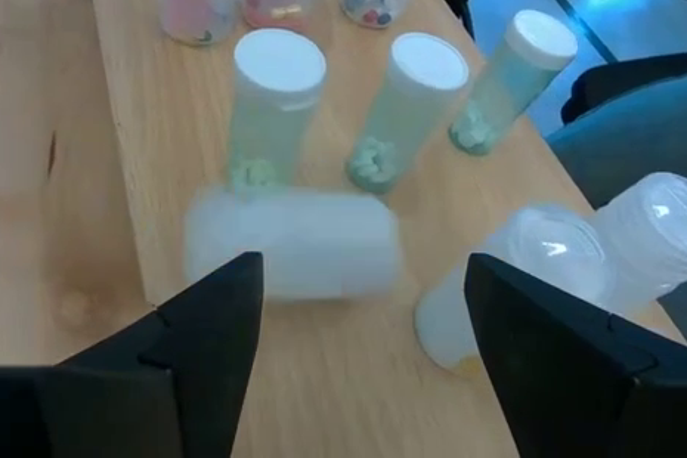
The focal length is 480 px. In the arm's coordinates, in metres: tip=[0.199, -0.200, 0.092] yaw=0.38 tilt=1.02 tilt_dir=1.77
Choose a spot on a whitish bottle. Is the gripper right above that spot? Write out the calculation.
Whitish bottle: pixel (293, 245)
Going straight down, the gripper lands at: (303, 363)
Offset right in the picture ≈ -0.012 m
Offset up in the picture ≈ 0.025 m
Picture right, in the arm's axes = (cos(yaw), sin(yaw)) = (cos(0.38), sin(0.38)) = (0.929, 0.371)
Picture up, in the arm's axes = (-sin(yaw), cos(yaw)) = (-0.371, 0.929)
Move = offset right · picture right + offset up · picture up = -0.012 · (0.929, 0.371) + 0.025 · (-0.371, 0.929) = (-0.020, 0.019) m
New position = tip + move = (0.199, -0.200) + (-0.020, 0.019) = (0.179, -0.181) m
Length of the move = √((-0.020)² + 0.019²) = 0.028 m
Lined up (within 0.02 m)? 0.028 ≥ 0.02, so no
